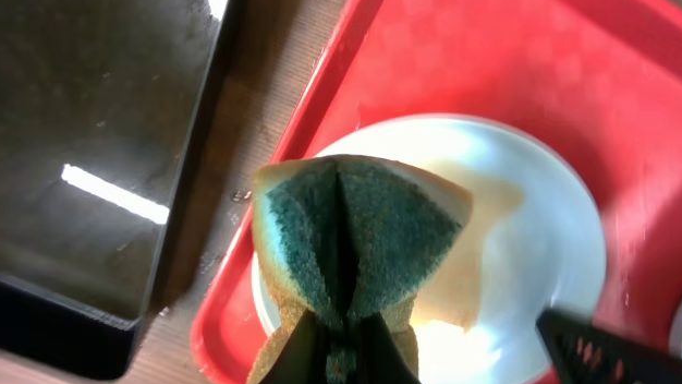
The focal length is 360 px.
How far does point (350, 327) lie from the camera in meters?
0.075

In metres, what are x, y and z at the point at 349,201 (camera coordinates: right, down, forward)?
(0.002, 0.002, 0.079)

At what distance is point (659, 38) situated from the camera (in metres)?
0.155

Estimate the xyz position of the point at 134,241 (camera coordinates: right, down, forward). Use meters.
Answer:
(-0.126, 0.030, 0.215)

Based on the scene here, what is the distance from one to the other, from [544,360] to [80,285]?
11.78 inches

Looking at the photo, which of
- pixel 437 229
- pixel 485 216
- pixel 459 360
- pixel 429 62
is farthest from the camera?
pixel 459 360

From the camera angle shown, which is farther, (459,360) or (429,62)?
(459,360)

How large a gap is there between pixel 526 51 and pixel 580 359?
161mm

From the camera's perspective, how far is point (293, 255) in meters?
0.074

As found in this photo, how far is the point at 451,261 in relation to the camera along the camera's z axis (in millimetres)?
206

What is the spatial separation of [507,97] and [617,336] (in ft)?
0.431

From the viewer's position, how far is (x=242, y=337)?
0.237 meters

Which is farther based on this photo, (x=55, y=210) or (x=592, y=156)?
(x=55, y=210)

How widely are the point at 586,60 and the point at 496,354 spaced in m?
0.177

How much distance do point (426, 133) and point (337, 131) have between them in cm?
4.6

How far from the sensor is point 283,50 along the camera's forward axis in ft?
0.574

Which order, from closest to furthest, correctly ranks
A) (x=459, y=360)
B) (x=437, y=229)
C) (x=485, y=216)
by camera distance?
(x=437, y=229), (x=485, y=216), (x=459, y=360)

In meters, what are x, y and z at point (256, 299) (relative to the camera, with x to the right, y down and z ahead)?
(-0.053, 0.068, 0.223)

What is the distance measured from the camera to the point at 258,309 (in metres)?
0.226

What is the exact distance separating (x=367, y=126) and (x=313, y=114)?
29 millimetres

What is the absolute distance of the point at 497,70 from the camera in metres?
0.171

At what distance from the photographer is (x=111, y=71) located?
0.181 m

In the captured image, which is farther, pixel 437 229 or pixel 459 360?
pixel 459 360
